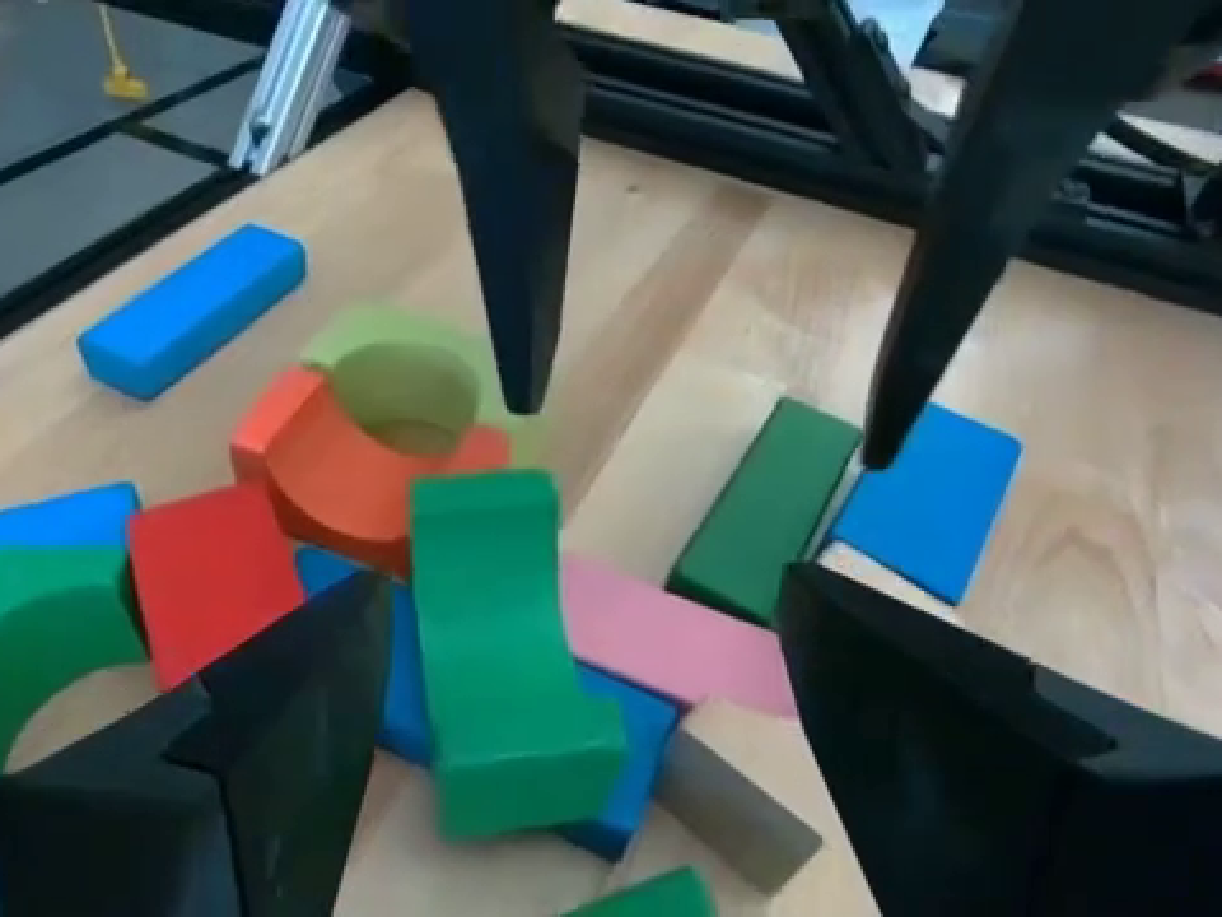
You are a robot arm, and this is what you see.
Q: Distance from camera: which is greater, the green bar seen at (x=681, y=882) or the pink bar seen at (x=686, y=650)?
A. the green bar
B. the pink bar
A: B
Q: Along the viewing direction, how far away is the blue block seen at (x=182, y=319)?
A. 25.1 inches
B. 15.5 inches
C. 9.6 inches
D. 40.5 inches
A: C
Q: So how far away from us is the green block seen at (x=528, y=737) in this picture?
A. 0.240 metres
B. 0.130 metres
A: B
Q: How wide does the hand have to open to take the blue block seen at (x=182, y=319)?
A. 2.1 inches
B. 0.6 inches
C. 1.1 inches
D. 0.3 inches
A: C
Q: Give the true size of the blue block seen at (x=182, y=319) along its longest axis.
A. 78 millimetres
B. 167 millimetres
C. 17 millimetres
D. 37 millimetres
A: A
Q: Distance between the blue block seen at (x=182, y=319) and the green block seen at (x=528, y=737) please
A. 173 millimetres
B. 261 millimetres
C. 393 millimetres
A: A
